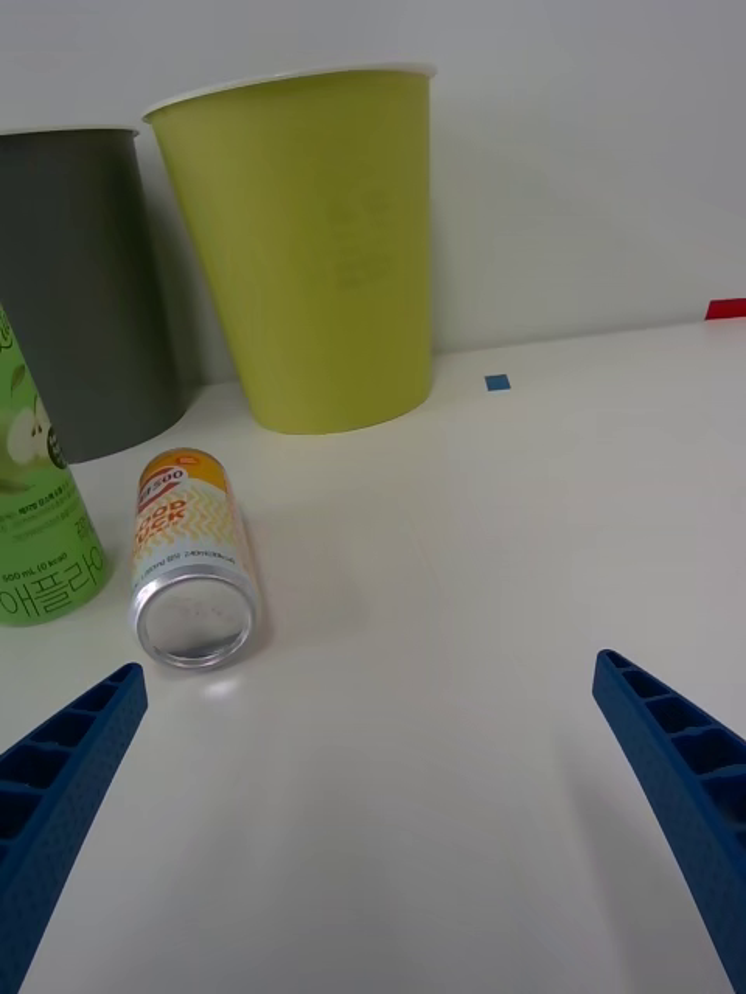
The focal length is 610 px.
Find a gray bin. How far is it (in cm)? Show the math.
Location: (78, 281)
Opposite edges: (52, 130), (111, 453)
Span in pixels = √((111 - 52)² + (453 - 130)²) = 328 px
Real span ≈ 22.8 cm
Depth = focal length · real span / span in pixels = 610 · 22.8 / 328 = 42.4 cm
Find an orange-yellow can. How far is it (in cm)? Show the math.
Location: (193, 570)
Opposite edges: (132, 558), (250, 558)
Span in pixels = 250 - 132 = 118 px
Real span ≈ 5.0 cm
Depth = focal length · real span / span in pixels = 610 · 5.0 / 118 = 25.8 cm
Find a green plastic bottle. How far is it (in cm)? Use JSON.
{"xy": [50, 553], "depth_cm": 29.4}
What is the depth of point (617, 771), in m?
0.19
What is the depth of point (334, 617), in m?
0.28
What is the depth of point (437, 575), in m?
0.30
